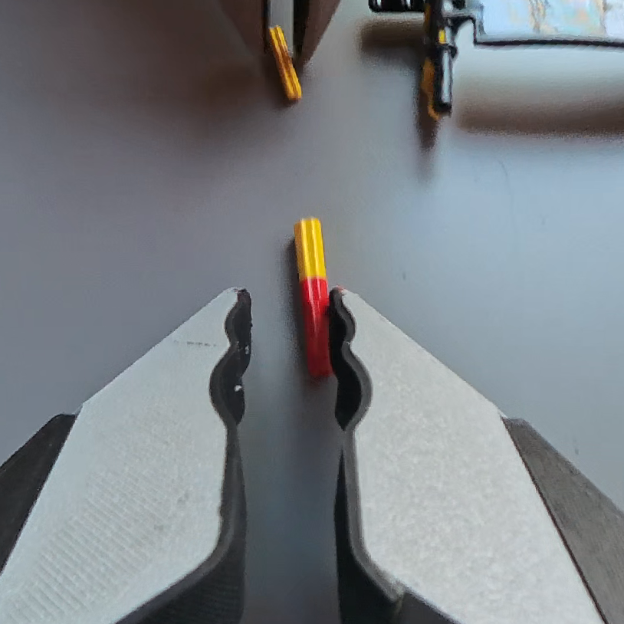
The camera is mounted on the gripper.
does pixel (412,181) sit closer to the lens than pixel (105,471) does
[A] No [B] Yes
[A] No
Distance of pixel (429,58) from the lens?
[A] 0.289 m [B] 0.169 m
[B] 0.169 m
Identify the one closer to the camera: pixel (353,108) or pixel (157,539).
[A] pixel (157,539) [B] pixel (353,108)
[A] pixel (157,539)
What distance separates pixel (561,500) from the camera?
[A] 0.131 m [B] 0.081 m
[B] 0.081 m
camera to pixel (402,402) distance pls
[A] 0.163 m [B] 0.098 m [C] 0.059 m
[B] 0.098 m
